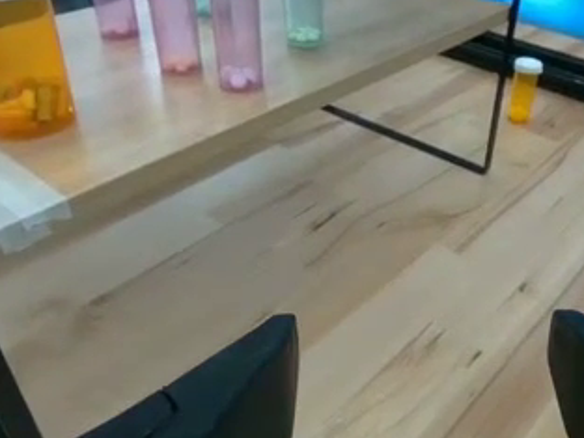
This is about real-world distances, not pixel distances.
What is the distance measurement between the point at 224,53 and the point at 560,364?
25.0 cm

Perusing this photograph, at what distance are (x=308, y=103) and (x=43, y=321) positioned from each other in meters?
0.217

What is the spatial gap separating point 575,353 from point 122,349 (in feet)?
1.060

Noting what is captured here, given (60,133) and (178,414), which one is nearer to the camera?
(178,414)

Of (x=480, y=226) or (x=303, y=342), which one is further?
(x=480, y=226)

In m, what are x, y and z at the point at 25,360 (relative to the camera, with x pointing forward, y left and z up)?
(0.368, 0.153, -0.082)

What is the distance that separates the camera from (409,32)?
39.1cm

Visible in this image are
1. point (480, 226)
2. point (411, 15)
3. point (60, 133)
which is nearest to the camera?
point (60, 133)

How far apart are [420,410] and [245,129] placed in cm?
17.8

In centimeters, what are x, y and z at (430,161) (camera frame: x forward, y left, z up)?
(54.2, -12.7, 5.3)

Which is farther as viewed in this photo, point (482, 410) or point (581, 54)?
point (581, 54)

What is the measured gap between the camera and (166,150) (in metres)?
0.270

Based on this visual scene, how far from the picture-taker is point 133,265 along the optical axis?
17.10 inches

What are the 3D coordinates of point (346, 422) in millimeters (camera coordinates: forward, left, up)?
(323, -30, -110)

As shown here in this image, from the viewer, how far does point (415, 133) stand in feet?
1.911

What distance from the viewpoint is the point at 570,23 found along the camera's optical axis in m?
2.999

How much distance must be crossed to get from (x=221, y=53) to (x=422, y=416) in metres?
0.219

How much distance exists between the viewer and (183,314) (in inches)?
15.54

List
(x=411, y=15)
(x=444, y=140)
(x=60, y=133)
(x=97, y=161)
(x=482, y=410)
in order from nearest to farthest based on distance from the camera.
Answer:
1. (x=97, y=161)
2. (x=60, y=133)
3. (x=482, y=410)
4. (x=411, y=15)
5. (x=444, y=140)

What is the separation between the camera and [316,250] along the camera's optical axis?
1.449 ft

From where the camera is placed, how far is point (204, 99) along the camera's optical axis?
12.21 inches

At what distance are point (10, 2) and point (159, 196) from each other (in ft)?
0.864

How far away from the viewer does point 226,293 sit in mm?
410
